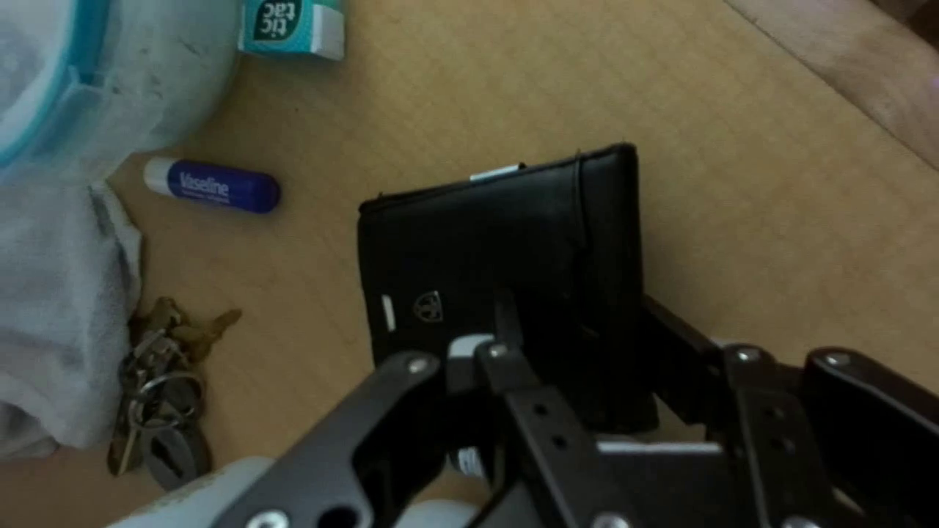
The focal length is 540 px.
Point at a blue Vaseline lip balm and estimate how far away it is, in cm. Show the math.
Position in the image: (210, 184)
Endpoints: (208, 204), (215, 165)
Apparent size = sqrt((215 - 208)^2 + (204 - 165)^2) = 40 px
Actual size ≈ 1.7 cm
Distance = focal length * actual size / apparent size = 540 * 1.7 / 40 = 22.9 cm
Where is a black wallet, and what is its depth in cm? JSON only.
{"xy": [526, 233], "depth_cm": 15.8}
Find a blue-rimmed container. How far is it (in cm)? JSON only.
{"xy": [119, 64], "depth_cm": 17.8}
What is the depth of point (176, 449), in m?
0.288
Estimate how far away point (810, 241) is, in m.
0.164
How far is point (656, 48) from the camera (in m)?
0.174
